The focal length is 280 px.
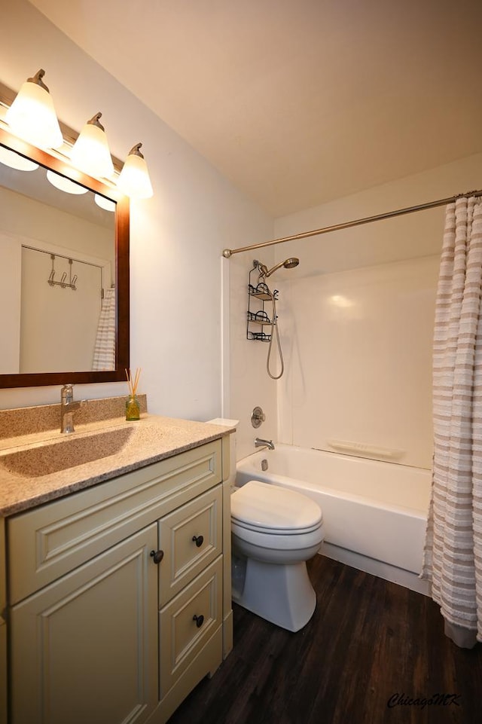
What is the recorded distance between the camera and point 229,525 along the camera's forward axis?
3.66ft

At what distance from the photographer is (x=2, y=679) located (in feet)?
1.71

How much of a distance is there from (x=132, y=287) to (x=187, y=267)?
16.4 inches

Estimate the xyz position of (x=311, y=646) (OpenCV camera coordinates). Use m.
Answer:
(0.29, 1.17, 1.17)

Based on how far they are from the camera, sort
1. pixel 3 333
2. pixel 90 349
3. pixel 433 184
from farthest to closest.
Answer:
1. pixel 433 184
2. pixel 90 349
3. pixel 3 333

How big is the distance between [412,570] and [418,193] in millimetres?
2292

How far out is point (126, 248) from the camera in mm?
1315

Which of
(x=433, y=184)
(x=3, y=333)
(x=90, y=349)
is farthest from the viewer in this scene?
(x=433, y=184)

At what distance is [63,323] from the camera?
1.12 meters

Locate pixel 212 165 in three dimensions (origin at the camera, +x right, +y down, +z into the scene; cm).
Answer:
(-18, -128, 184)

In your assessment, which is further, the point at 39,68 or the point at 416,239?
the point at 416,239

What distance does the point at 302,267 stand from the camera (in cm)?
244

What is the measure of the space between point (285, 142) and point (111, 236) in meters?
1.17

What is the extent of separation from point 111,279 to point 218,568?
1.26 metres

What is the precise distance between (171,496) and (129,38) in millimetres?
1730

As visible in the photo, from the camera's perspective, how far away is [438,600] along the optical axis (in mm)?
1227

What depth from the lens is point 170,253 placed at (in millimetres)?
1544

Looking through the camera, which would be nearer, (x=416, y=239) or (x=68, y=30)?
(x=68, y=30)

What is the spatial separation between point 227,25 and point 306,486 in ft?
7.05

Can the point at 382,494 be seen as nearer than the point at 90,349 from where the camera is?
No

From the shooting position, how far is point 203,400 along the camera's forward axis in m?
1.76

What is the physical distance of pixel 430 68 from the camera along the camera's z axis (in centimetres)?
124

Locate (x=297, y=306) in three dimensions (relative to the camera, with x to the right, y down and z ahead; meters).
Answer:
(0.49, -0.49, 2.50)
